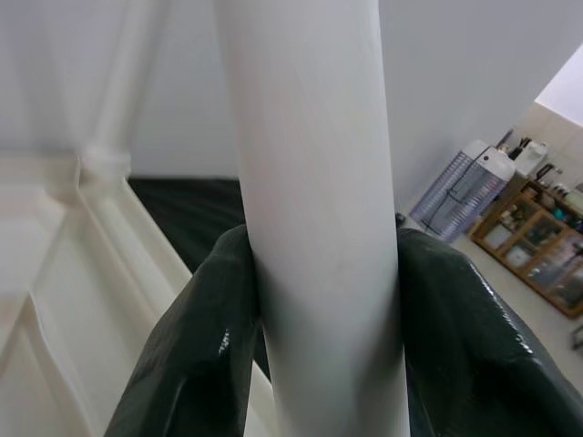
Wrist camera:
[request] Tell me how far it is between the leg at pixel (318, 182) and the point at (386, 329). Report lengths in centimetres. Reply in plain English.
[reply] The straight-line distance between the leg at pixel (318, 182) and the point at (386, 329) is 3.3 centimetres.
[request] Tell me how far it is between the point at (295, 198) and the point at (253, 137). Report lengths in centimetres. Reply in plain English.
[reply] The straight-line distance between the point at (295, 198) and the point at (253, 137) is 1.5 centimetres.
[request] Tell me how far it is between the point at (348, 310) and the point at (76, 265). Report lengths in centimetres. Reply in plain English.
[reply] The straight-line distance between the point at (348, 310) and the point at (76, 265) is 31.7 centimetres.
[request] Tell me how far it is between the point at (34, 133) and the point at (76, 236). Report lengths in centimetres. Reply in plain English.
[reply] The straight-line distance between the point at (34, 133) and the point at (76, 236) is 9.9 centimetres.
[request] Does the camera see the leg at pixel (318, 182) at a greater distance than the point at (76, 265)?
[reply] no
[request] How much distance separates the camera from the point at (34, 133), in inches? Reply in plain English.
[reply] The point at (34, 133) appears at a camera distance of 12.9 inches.
